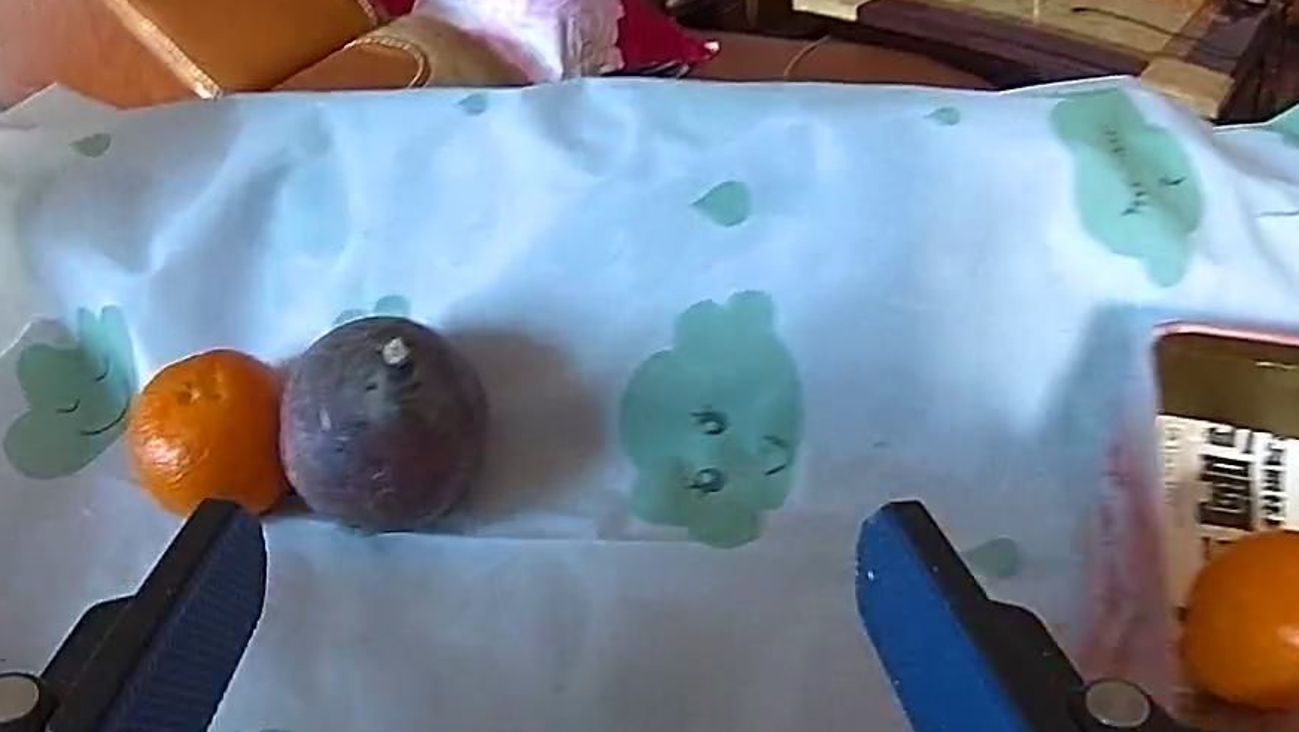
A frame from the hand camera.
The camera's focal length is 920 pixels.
Prompt: For a two-finger grasp, how wide is the dark purple round fruit @ column 383, row 413?
Response: 4.7 centimeters

Prompt: In this image, which is closer: the dark purple round fruit @ column 383, row 413 or the orange @ column 1277, row 603?
Response: the orange

